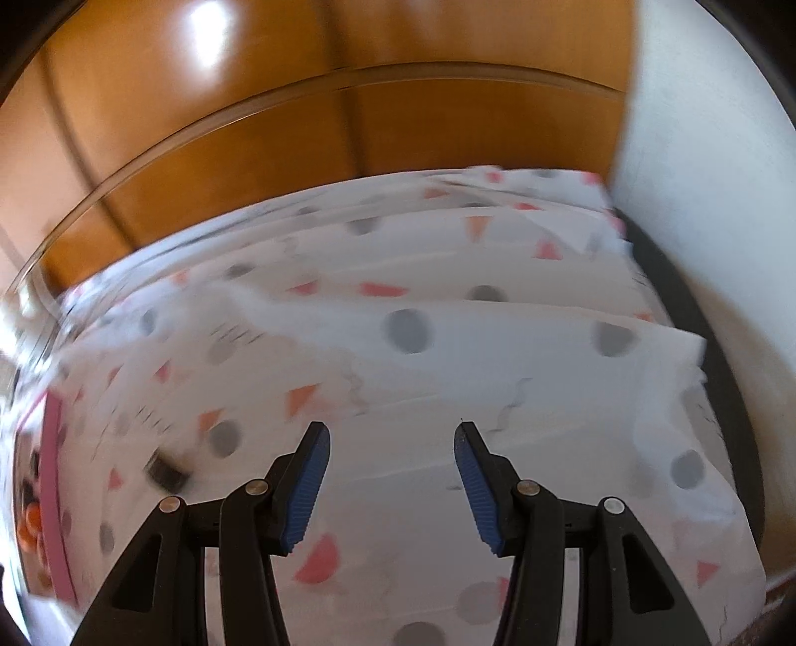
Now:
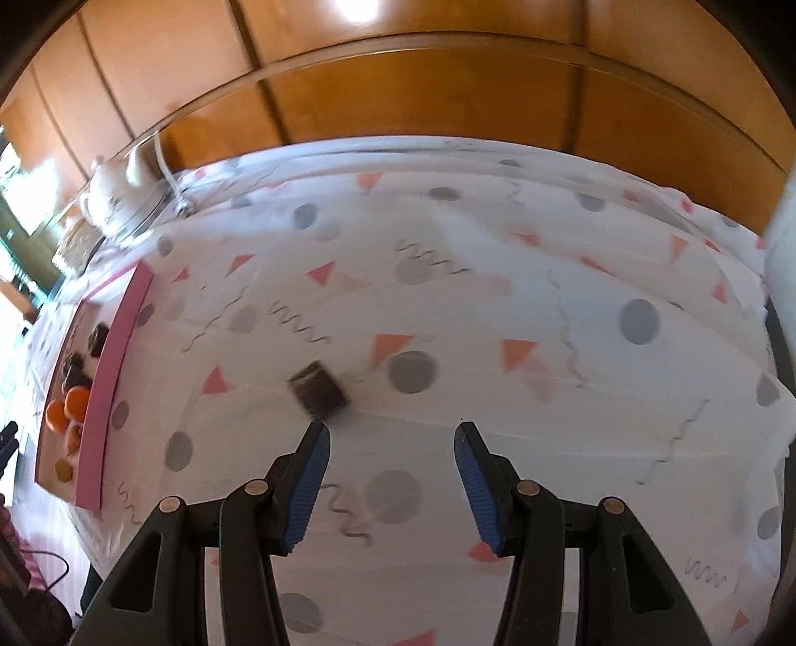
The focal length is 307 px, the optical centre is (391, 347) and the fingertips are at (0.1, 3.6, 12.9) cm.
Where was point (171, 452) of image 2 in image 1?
[103, 541]
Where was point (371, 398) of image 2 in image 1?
[203, 467]
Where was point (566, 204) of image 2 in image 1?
[340, 238]
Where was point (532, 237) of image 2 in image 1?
[309, 285]
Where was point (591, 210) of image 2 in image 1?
[364, 233]
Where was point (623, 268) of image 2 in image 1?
[413, 275]
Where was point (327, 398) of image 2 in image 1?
[171, 477]
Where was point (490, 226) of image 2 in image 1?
[270, 290]
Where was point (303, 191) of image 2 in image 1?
[143, 300]
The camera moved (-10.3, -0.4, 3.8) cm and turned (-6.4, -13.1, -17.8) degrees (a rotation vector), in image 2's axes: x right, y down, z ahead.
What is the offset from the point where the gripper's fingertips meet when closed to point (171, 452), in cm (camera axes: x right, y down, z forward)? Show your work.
Same point in image 1: (103, 541)
Lens distortion: too large to triangulate
Depth by eye ≈ 18.4 cm
Right of the camera ≈ -17.2 cm
Down from the camera ≈ 8.3 cm
From the fingertips = (right, down, depth) − fingertips = (-17.2, 8.3, 18.4) − (0.1, 3.6, 12.9) = (-17.3, 4.7, 5.5) cm
Would closing now pinch that exact spot? no
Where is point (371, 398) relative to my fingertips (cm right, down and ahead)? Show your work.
Same point in image 1: (203, 467)
Lens distortion: too large to triangulate
Depth by eye ≈ 19.0 cm
Right of the camera = (x − centre x) × depth ÷ focal length = (371 − 391) × 19.0 ÷ 307 = -1.2 cm
Down from the camera = (y − centre y) × depth ÷ focal length = (398 − 347) × 19.0 ÷ 307 = 3.2 cm
From the fingertips = (right, down, depth) − fingertips = (-1.2, 3.2, 19.0) − (0.1, 3.6, 12.9) = (-1.3, -0.4, 6.1) cm
Would closing now pinch that exact spot? no
